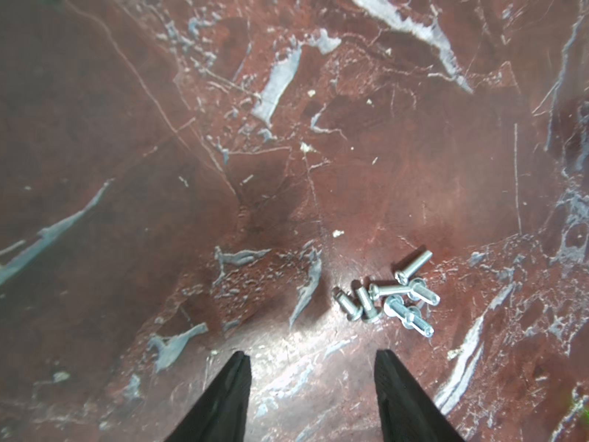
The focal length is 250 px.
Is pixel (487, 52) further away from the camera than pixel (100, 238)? Yes
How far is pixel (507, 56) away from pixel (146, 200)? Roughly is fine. 0.19m
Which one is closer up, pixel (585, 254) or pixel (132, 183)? Going with pixel (132, 183).
